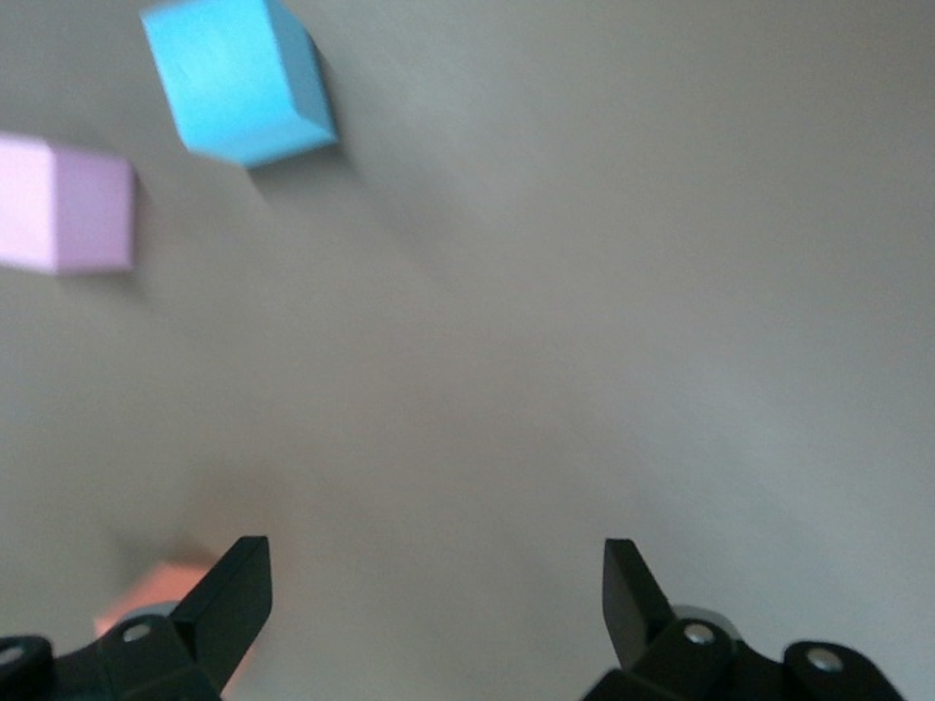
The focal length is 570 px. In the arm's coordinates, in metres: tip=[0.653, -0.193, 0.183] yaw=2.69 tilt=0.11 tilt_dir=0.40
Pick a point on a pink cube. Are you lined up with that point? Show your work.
Pink cube: pixel (60, 202)
Where the gripper would land: (478, 405)
Offset right in the picture ≈ -0.211 m
Offset up in the picture ≈ 0.122 m
Picture right, in the arm's axes = (cos(yaw), sin(yaw)) = (cos(2.69), sin(2.69)) = (-0.900, 0.436)
Picture up, in the arm's axes = (-sin(yaw), cos(yaw)) = (-0.436, -0.900)
Move = offset right × picture right + offset up × picture up = -0.211 × (-0.900, 0.436) + 0.122 × (-0.436, -0.900) = (0.137, -0.202) m
Goal = tip + move = (0.653, -0.193) + (0.137, -0.202) = (0.790, -0.395) m
Distance to move = √(0.137² + (-0.202)²) = 0.244 m
Lined up (within 0.02 m)? 0.244 ≥ 0.02, so no
